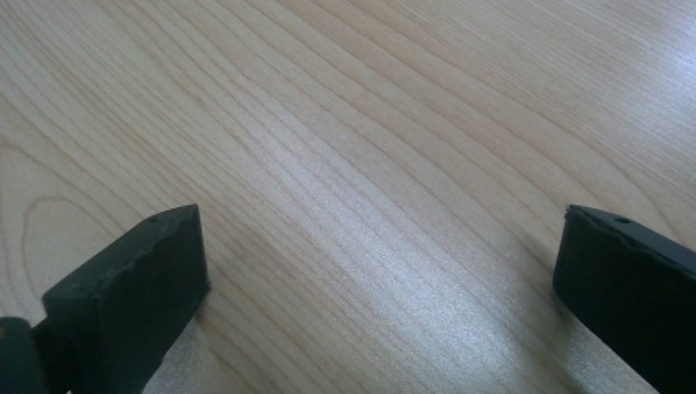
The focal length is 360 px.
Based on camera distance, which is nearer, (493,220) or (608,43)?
(493,220)

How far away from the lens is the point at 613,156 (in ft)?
0.375

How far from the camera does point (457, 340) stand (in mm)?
91

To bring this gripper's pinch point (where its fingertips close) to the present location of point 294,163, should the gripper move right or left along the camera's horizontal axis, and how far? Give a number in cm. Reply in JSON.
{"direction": "left", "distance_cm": 2.6}

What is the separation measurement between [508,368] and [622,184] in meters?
0.069

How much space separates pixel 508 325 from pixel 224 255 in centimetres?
7.9

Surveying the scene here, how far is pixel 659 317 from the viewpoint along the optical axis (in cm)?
6.2

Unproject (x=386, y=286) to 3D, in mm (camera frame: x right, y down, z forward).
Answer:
(11, 24, 97)

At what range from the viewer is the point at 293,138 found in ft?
0.386

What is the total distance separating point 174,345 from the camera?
0.299 feet

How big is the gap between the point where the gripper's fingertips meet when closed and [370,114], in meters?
0.036

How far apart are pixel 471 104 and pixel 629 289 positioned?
7.7 cm

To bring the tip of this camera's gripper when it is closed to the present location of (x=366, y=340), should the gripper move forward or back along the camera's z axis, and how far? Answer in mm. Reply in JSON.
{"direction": "back", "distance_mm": 21}

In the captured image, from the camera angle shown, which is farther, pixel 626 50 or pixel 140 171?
pixel 626 50

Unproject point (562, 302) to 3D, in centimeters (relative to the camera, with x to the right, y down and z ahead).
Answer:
(5.7, 2.8, 9.5)

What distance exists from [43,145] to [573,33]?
197mm

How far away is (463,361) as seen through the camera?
0.291 ft

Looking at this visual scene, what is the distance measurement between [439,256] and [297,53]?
0.091 meters

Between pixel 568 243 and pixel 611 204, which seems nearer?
pixel 568 243

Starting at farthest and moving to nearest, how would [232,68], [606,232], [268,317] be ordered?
[232,68] > [268,317] > [606,232]

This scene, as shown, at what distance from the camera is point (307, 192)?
0.109 metres

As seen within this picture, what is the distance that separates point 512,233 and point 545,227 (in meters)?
0.010

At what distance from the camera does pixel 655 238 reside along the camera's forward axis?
0.067m

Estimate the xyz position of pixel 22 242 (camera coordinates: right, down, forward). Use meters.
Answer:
(-0.095, 0.013, 0.103)

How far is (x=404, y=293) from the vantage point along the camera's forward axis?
9.6cm

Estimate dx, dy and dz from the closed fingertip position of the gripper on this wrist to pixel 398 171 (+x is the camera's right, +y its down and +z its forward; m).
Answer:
(0.007, -0.014, 0.000)

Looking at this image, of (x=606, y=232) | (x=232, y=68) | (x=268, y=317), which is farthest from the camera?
(x=232, y=68)
